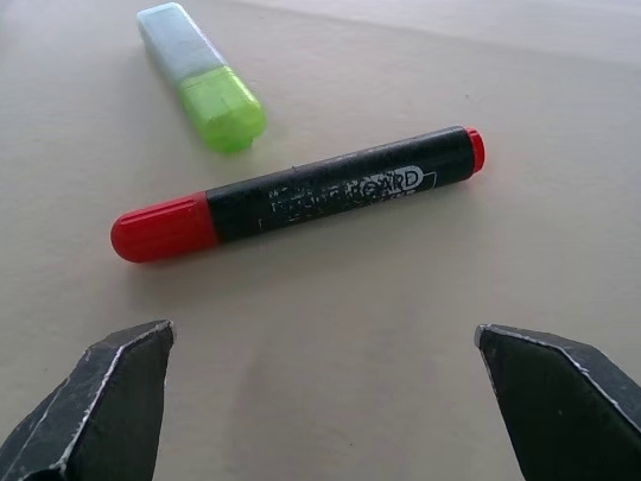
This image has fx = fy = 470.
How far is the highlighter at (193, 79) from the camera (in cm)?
19.1
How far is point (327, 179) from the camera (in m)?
0.154
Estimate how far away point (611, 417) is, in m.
0.063
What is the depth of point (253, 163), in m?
0.176
